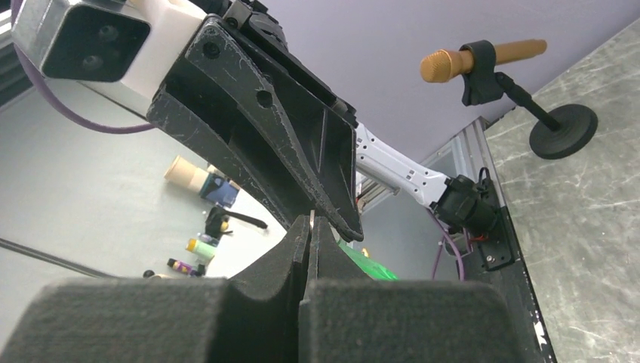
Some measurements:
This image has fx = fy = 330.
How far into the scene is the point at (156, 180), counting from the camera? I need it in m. 2.882 meters
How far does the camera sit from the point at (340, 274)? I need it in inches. 3.2 inches
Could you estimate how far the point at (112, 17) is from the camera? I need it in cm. 14.5 centimeters
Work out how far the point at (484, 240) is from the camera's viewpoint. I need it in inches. 24.5 inches
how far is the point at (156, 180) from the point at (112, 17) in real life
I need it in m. 3.075 meters
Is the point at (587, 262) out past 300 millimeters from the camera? yes
